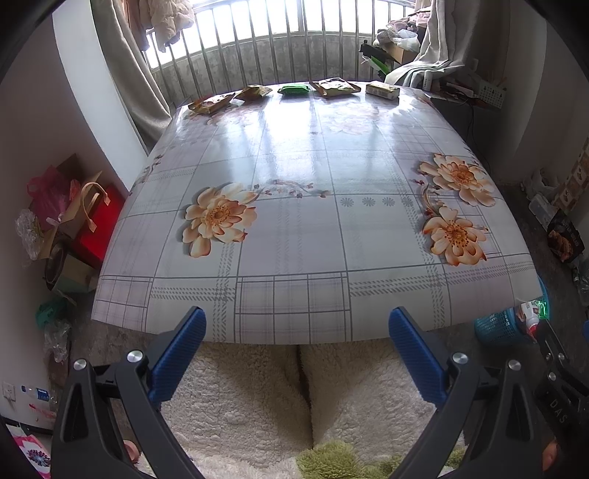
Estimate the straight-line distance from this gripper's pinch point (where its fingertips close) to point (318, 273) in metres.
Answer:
0.075

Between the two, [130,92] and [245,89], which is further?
[130,92]

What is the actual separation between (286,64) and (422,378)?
7.283 ft

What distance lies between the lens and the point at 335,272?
7.91 inches

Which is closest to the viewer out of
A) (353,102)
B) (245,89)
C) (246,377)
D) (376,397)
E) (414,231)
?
(376,397)

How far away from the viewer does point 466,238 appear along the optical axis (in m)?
0.204

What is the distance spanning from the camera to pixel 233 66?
4.871ft

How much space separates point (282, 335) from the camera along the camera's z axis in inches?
7.08

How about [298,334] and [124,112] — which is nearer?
[298,334]

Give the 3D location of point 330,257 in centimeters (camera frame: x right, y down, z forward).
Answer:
(3.3, 0.9, 20.9)

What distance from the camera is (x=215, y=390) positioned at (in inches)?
6.87

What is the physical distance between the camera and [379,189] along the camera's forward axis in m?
0.254

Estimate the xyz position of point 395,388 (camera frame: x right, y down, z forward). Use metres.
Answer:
(0.091, 0.126, 0.162)

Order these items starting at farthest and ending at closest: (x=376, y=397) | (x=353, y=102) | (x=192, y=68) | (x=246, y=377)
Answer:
(x=192, y=68)
(x=353, y=102)
(x=246, y=377)
(x=376, y=397)

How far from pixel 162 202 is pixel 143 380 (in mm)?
287

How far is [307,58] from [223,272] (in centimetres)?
212.2

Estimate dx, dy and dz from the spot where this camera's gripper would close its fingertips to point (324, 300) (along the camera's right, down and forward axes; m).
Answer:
(0.026, 0.010, 0.058)

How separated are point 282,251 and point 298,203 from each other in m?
0.065

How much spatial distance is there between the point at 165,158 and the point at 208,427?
0.421 m

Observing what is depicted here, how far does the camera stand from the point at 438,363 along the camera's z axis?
0.199 ft

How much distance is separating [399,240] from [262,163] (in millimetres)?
207

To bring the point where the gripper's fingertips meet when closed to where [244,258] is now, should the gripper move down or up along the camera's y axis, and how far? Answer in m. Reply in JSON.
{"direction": "up", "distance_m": 0.025}

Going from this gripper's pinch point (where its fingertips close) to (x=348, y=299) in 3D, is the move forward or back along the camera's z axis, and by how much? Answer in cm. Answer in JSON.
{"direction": "forward", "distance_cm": 5.6}

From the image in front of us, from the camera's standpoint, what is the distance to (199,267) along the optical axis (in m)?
0.216

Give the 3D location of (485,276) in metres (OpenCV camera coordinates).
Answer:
(0.205, 0.030, 0.177)

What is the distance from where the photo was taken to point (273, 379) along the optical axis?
0.665ft

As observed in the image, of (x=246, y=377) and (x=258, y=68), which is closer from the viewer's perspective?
(x=246, y=377)
